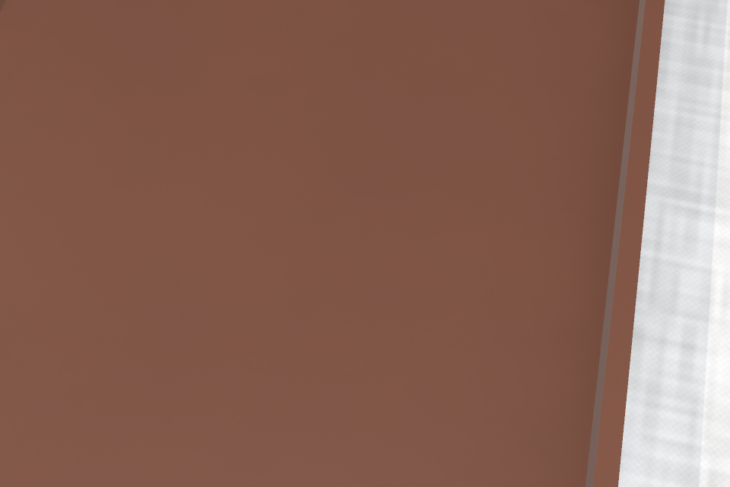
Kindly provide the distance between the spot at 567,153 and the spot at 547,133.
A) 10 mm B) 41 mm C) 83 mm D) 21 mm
A)

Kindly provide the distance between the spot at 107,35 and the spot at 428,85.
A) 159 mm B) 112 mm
B)

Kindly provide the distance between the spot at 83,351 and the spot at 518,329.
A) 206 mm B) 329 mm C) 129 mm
C)

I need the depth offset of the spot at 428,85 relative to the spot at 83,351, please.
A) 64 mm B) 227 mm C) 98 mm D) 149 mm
A)

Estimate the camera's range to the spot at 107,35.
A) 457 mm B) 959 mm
A)

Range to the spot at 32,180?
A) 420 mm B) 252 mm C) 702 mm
A)

